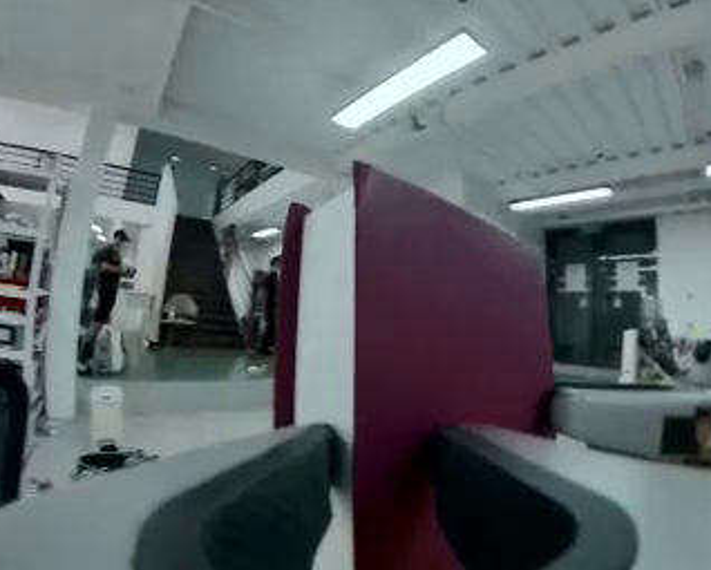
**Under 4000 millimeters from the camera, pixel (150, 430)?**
yes

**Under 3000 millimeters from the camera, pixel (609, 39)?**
yes

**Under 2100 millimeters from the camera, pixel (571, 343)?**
no

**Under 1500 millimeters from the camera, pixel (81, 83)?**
no

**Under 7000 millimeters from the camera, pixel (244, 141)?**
yes

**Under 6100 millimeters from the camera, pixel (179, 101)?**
yes

